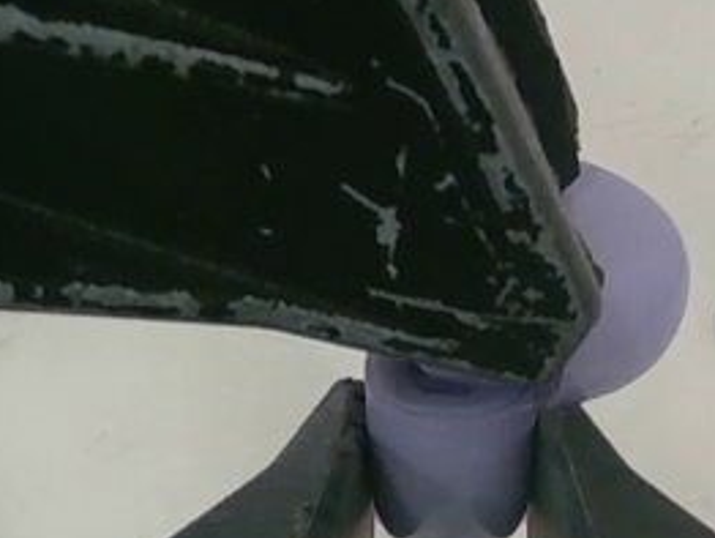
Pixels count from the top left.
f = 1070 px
For point (184,266) versus point (105,468), closer to the camera is point (184,266).
Point (206,495) is at a depth of 40.9cm.
Point (276,514) has a depth from the camera of 9.6cm.
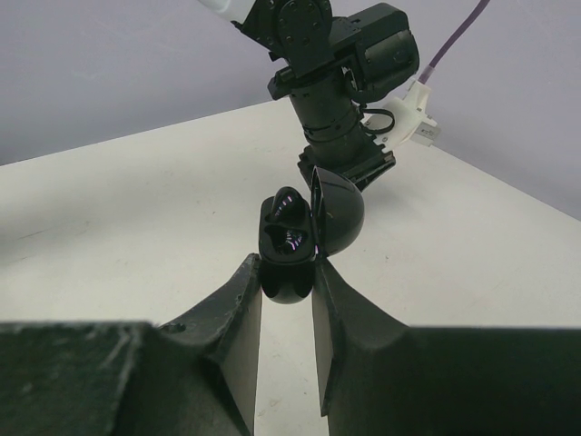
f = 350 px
For point (389,66) versus point (422,99), closer to the camera is point (389,66).
Point (14,172) is at a depth of 54.8cm.
Point (290,362) has a depth from the camera of 32.5cm.
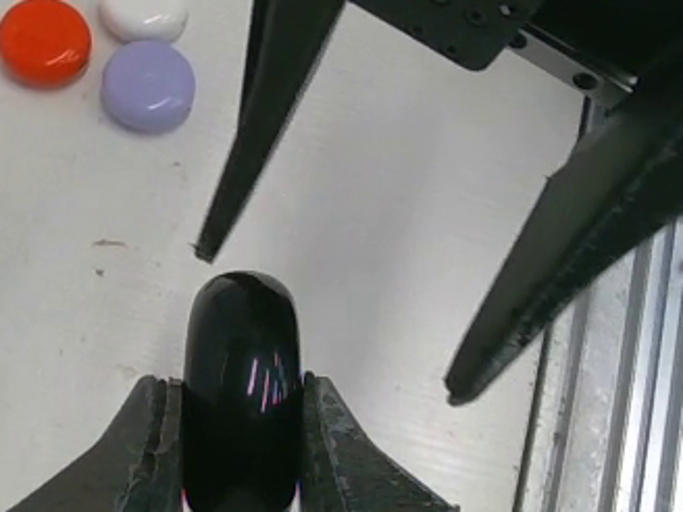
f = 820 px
Point (55,429) is at a depth of 37.1cm.
Point (573,134) has a depth from the camera of 49.6cm.
